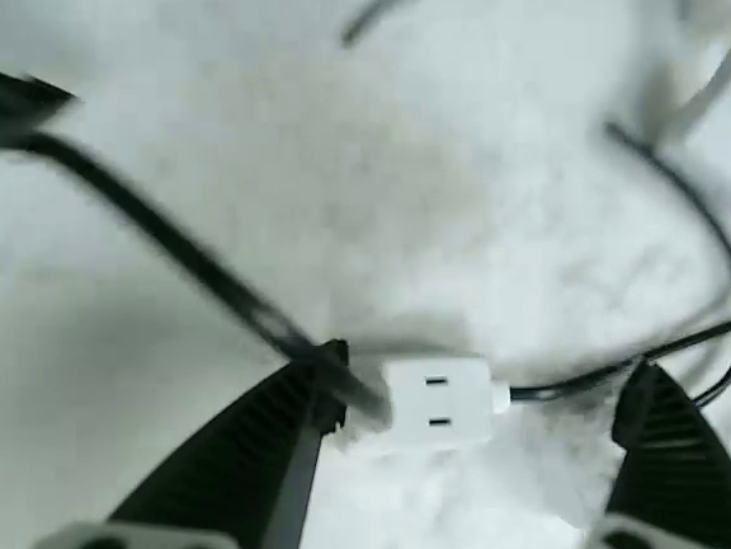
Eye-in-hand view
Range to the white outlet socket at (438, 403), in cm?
Around 17.0 centimeters.
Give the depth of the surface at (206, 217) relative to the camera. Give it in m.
Around 0.186 meters.
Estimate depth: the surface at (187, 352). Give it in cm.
Around 18.3 centimeters.
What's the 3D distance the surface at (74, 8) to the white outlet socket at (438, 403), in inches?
Around 6.5 inches.
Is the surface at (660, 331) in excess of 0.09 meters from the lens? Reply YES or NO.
YES.
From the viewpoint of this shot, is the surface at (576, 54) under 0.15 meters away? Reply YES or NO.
NO.
